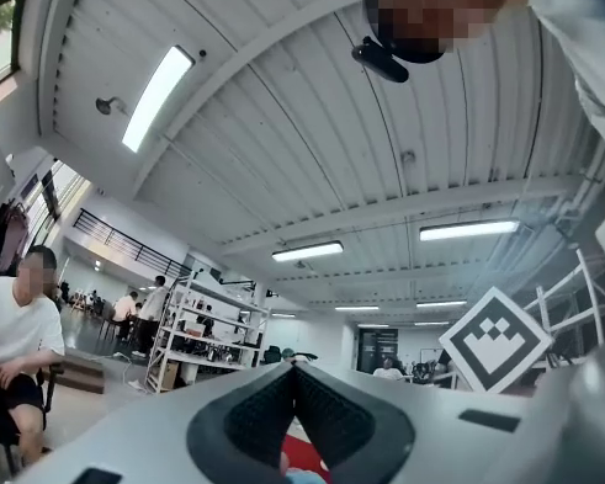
[INFO] lens-to-pixel x=431, y=213 distance: 7.1 feet
[INFO] camera-to-pixel x=356, y=208 distance: 7.6 feet
[INFO] lens-to-pixel x=429, y=346 distance: 13.5 feet
[INFO] pixel x=212, y=293 depth: 9.8 feet
[INFO] pixel x=228, y=301 depth: 10.8 feet
[INFO] 3D distance between pixel x=212, y=293 and pixel x=228, y=301: 1.4 feet
[INFO] closest between pixel x=269, y=137 and pixel x=286, y=205: pixel x=269, y=137
